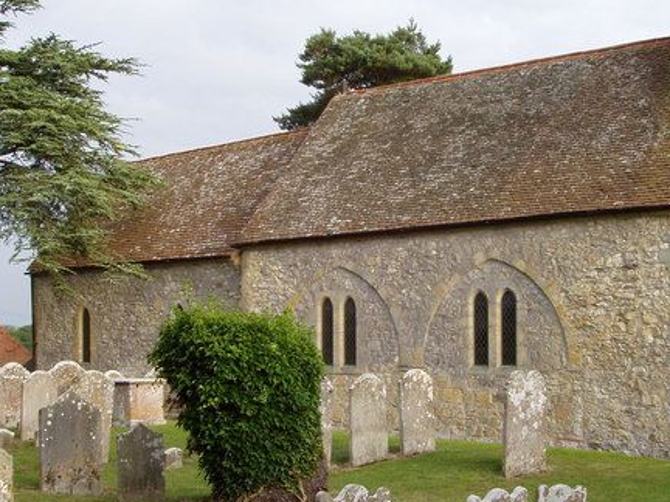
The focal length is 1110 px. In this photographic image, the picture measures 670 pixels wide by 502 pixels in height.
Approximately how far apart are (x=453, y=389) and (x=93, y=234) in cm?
1130

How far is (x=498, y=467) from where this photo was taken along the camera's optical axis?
17607mm

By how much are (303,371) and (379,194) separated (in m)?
11.2

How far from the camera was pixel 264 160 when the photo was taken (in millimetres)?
30626

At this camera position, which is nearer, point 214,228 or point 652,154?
point 652,154

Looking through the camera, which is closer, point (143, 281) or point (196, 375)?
point (196, 375)

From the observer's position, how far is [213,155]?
3280 centimetres

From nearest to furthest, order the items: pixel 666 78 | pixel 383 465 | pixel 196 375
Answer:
pixel 196 375 → pixel 383 465 → pixel 666 78

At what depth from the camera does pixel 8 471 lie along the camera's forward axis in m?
11.3

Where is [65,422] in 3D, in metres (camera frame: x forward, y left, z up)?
(15.25, 3.65, -2.33)

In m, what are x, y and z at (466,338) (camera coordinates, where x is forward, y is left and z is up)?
(22.67, -2.69, -1.80)

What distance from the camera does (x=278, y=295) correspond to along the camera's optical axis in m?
26.0

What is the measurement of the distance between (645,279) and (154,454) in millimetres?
10002

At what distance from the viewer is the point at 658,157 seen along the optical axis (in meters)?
20.9

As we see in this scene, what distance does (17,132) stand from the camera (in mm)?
28657

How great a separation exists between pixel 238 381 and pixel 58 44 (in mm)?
18795

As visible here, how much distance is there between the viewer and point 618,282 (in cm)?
2046

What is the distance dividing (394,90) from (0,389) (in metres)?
13.1

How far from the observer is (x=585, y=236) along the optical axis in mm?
20957

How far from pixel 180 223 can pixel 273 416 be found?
655 inches

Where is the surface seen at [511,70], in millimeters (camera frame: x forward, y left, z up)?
(26480, -4234, 4348)

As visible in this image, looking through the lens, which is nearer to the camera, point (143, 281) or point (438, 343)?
point (438, 343)

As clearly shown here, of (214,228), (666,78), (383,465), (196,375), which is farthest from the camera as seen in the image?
(214,228)
